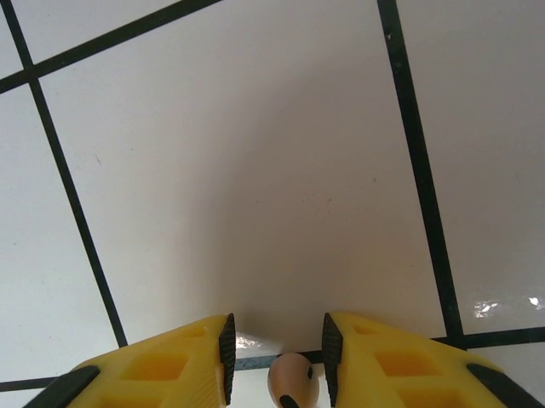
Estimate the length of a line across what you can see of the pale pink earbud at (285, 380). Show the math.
Actual span ≈ 1.4 cm
Opposite edges: (267, 380), (318, 380)
Span in pixels = 318 - 267 = 51 px
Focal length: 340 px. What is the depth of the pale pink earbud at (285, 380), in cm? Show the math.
Depth = focal length * actual span / span in pixels = 340 * 1.4 / 51 = 9.3 cm
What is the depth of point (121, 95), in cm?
9.4
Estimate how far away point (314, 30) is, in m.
0.079
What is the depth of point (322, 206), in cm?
8.6
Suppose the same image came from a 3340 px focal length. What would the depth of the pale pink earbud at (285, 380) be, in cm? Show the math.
Depth = focal length * actual span / span in pixels = 3340 * 1.4 / 51 = 91.7 cm
